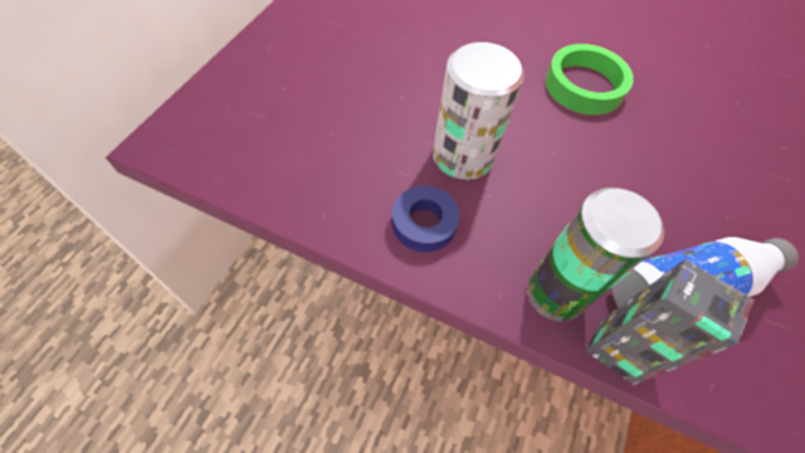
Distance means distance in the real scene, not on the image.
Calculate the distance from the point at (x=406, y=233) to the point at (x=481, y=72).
Approximately 15 cm

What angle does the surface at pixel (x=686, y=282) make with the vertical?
Approximately 90 degrees

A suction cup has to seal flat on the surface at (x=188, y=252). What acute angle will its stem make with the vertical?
Approximately 90 degrees

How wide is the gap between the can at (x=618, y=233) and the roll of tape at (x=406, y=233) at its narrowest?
Approximately 8 cm

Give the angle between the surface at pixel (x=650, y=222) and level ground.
Approximately 0 degrees

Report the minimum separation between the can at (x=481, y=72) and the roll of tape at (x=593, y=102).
Approximately 12 cm

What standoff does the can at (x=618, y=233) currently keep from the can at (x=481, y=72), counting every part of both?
Approximately 11 cm

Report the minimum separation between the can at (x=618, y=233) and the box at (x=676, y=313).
Approximately 2 cm

